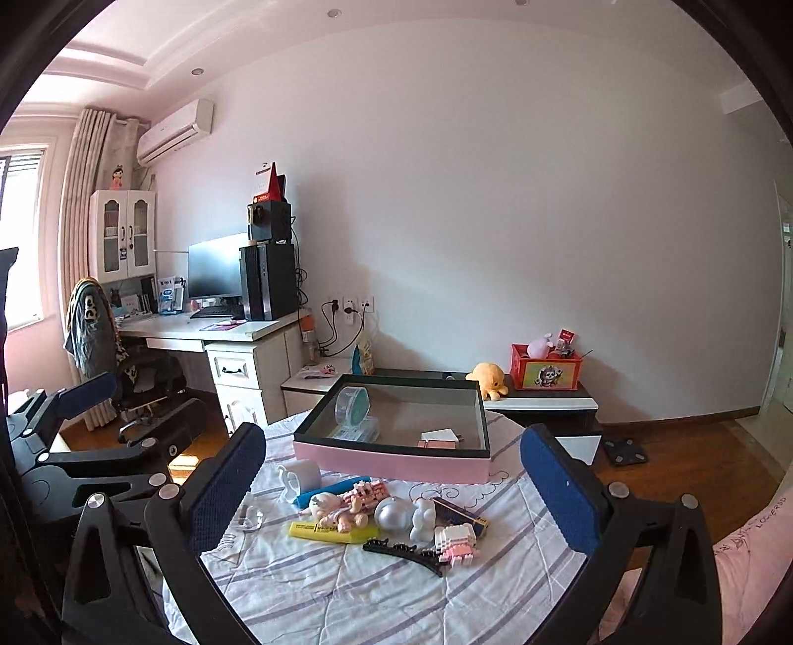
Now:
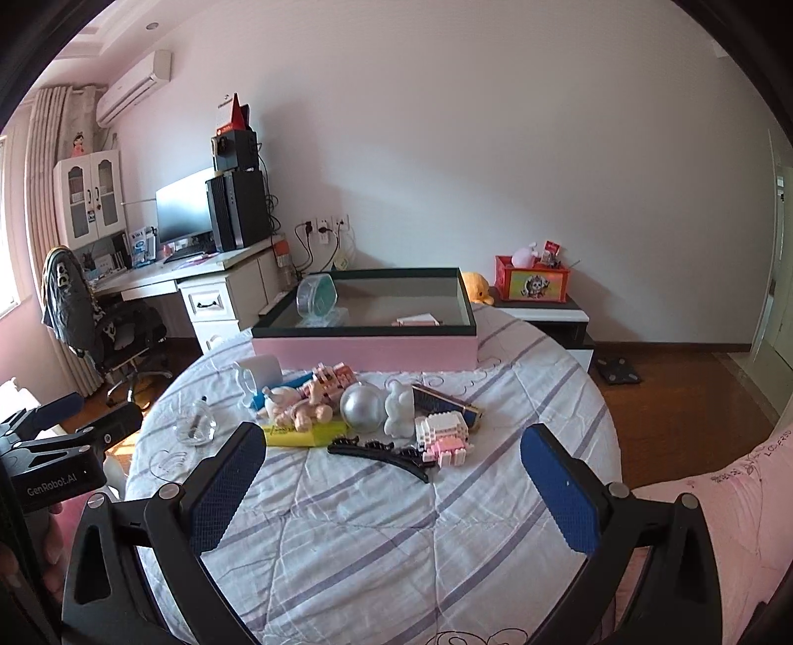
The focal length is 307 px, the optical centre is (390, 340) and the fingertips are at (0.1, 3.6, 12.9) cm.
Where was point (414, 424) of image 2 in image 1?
[433, 532]
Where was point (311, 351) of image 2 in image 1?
[347, 459]
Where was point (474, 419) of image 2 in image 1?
[482, 530]
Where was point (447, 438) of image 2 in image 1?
[459, 546]
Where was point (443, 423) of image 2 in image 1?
[457, 534]
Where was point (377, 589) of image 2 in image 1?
out of view
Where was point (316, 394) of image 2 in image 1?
[356, 505]
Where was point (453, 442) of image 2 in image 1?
[463, 549]
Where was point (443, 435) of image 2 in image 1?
[456, 543]
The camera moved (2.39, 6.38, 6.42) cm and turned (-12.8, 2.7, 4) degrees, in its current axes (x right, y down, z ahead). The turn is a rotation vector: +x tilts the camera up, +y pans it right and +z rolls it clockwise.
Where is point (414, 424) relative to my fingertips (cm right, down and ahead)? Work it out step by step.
In image 1: (433, 532)
Lens distortion: too large to triangulate
Depth ~ 25.4 cm
Right of the camera ~ 2.0 cm
Down from the camera ~ 7.2 cm
Offset = (right, down, depth) - fingertips = (2.0, 7.2, 25.4) - (0.1, 3.6, 12.9) = (1.9, 3.6, 12.5) cm
Between the fingers? no
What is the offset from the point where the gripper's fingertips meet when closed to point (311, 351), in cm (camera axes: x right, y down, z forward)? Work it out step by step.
In image 1: (347, 459)
Lens distortion: too large to triangulate
Depth ~ 35.5 cm
Right of the camera ~ -9.3 cm
Down from the camera ~ 1.4 cm
Offset = (right, down, depth) - fingertips = (-9.3, 1.4, 35.5) - (0.1, 3.6, 12.9) = (-9.4, -2.2, 22.6) cm
Between the fingers? no
